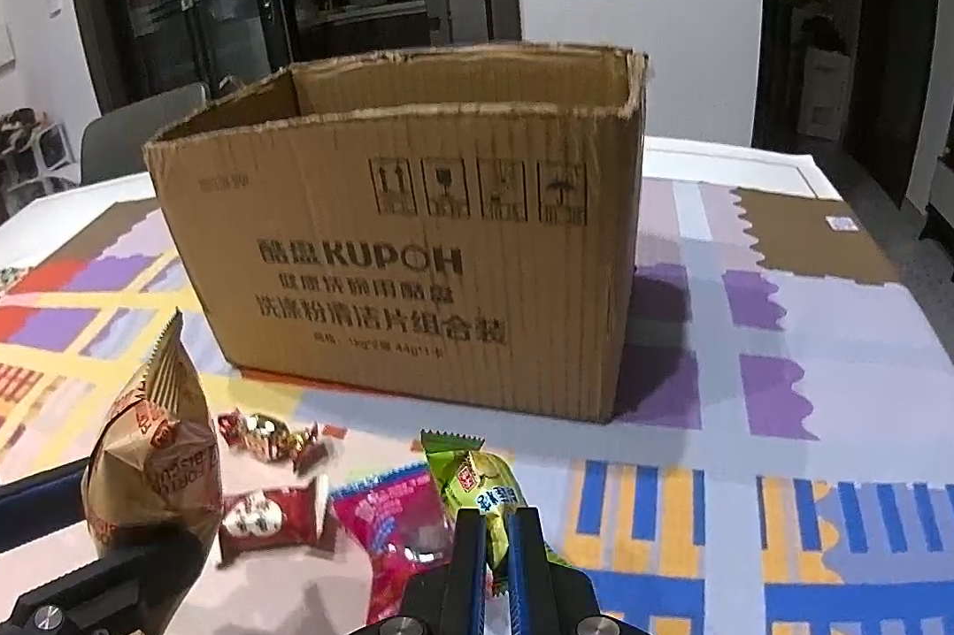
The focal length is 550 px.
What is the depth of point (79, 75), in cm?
134.5
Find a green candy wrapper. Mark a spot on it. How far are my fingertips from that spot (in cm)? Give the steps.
Where the fingertips would meet: at (500, 527), depth ≈ 12.9 cm
Green candy wrapper: at (469, 477), depth ≈ 13.0 cm
Forward = object depth − fingertip depth = 13.0 − 12.9 = 0.1 cm
Right of the fingertips ≈ -0.7 cm
Down from the fingertips ≈ -1.2 cm
Straight-line distance = √(forward² + right² + down²) = √(0.1² + (-0.7)² + (-1.2)²) = 1.4 cm
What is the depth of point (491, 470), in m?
0.131
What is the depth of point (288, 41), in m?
1.322
